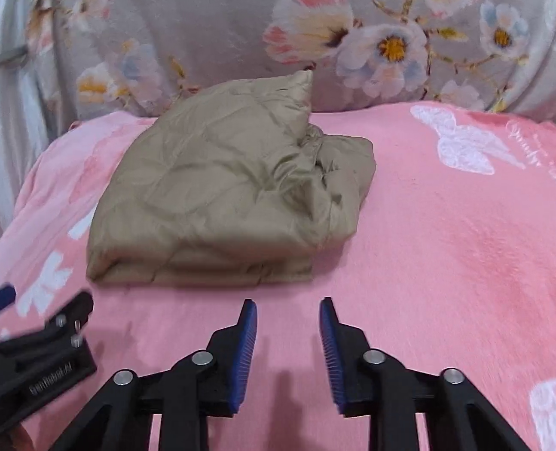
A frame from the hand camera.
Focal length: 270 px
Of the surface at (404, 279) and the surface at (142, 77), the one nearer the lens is the surface at (404, 279).
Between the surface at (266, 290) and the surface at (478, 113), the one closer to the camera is the surface at (266, 290).
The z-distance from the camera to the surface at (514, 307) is 15 cm.
